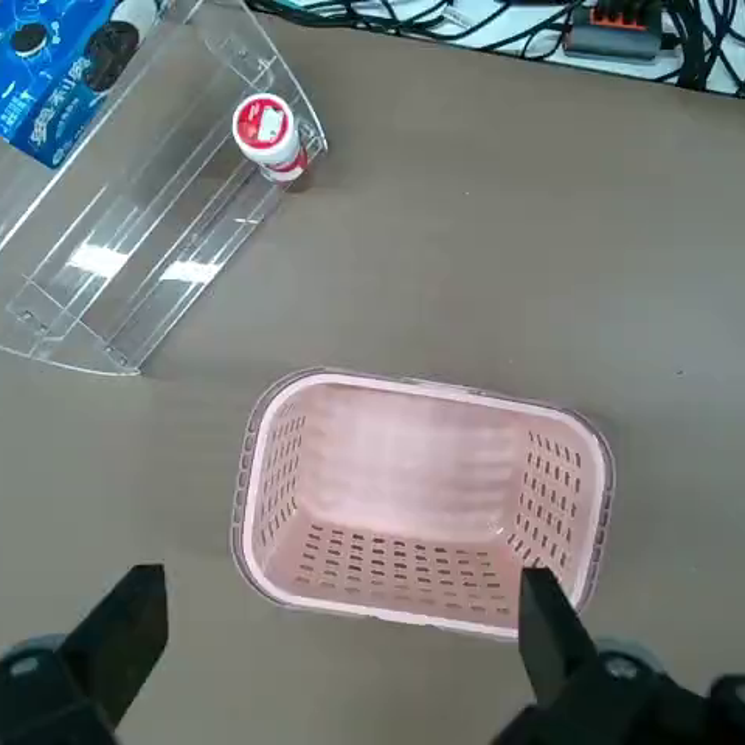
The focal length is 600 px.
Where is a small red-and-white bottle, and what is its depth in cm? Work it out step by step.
Position in the image: (264, 134)
Endpoints: (243, 152), (298, 125)
Span in pixels = sqrt((298 - 243)**2 + (152 - 125)**2) = 61 px
Actual span ~ 5.4 cm
Depth = focal length * actual span / span in pixels = 600 * 5.4 / 61 = 53.1 cm
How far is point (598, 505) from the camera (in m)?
0.485
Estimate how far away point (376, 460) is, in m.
0.654
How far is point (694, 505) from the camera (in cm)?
66.6
